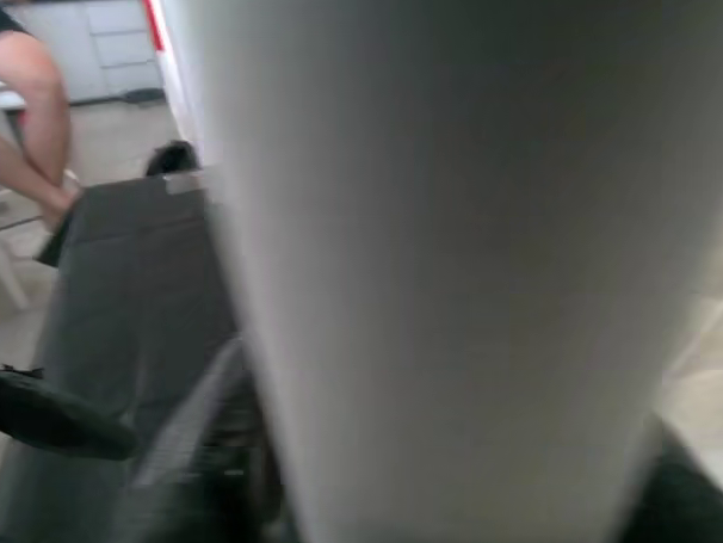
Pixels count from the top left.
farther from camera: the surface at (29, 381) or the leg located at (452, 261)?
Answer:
The surface at (29, 381).
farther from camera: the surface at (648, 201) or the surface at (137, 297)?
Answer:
The surface at (137, 297).
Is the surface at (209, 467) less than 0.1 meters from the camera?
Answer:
Yes.
